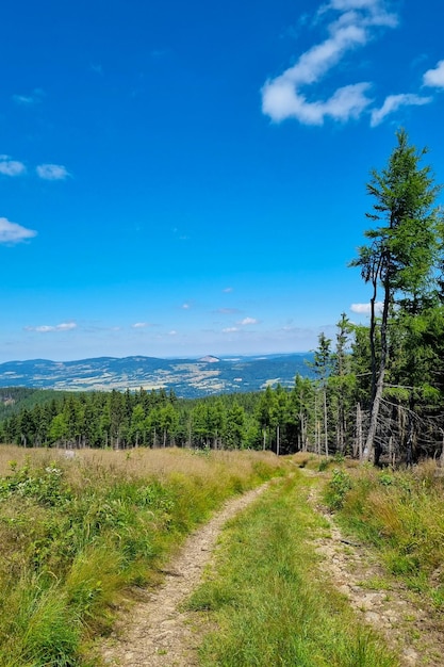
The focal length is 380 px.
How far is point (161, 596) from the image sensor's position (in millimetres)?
5805

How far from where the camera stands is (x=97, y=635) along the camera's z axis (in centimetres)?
448

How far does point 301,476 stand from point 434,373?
387 inches

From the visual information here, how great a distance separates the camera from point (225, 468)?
53.1ft

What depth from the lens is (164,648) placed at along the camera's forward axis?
4.35 meters

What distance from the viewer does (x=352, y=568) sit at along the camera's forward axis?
21.6ft

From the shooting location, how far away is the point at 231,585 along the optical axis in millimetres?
5680

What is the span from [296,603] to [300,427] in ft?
240

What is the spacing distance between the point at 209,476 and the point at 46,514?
8110mm

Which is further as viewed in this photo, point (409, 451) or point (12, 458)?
point (409, 451)

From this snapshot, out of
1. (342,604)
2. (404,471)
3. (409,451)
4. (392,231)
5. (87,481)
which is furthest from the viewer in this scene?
(409,451)

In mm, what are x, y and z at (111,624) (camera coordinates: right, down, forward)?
(-1373, 3610, 4723)

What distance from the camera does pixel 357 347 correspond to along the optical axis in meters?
35.2

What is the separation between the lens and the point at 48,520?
5730mm

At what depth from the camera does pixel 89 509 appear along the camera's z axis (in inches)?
257

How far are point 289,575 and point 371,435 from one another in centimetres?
1148

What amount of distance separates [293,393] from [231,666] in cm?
7060

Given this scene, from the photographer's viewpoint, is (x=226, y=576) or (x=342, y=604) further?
(x=226, y=576)

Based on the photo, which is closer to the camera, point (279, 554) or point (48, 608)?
point (48, 608)

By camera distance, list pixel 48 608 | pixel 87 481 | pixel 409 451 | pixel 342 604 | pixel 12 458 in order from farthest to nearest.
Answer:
pixel 409 451 > pixel 12 458 > pixel 87 481 > pixel 342 604 > pixel 48 608

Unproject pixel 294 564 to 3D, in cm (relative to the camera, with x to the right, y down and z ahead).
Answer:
(117, 373, 616)

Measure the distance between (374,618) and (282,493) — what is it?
10504mm

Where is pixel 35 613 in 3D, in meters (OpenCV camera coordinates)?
(-1.92, 2.88, 3.92)
